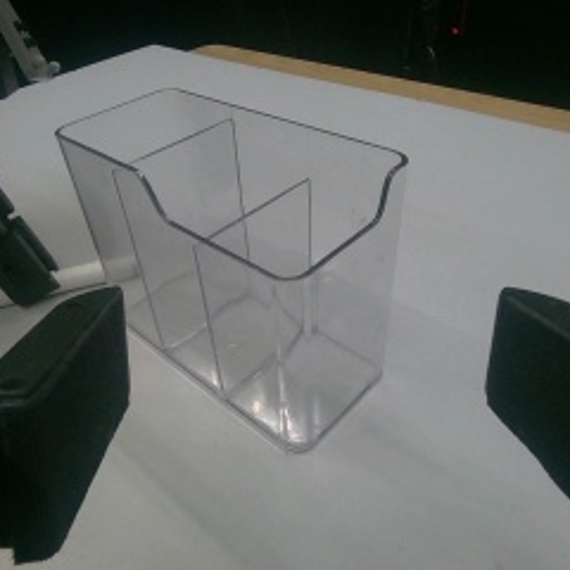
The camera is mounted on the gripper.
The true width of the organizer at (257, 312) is 128 mm.
